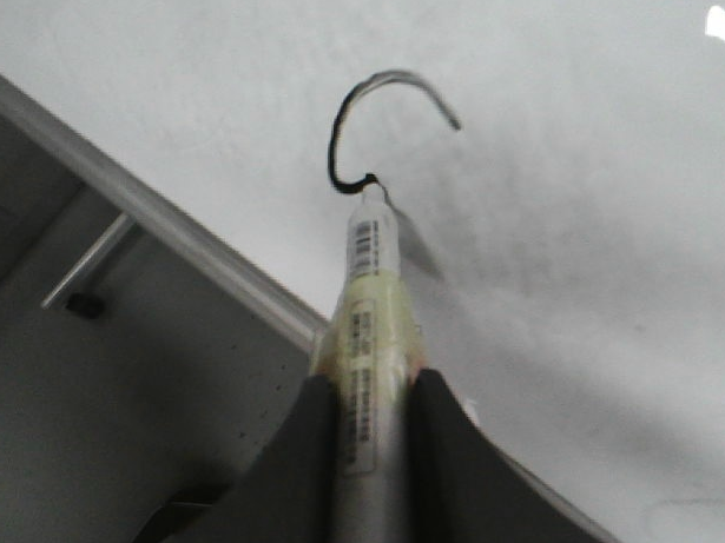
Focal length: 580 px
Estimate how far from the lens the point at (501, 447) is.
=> about 0.201 m
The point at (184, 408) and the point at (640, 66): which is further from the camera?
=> the point at (184, 408)
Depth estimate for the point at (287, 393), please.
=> about 1.068 m
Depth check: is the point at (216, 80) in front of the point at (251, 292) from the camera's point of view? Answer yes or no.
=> yes
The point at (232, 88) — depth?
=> about 0.201 m
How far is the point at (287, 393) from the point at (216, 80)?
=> about 0.917 m
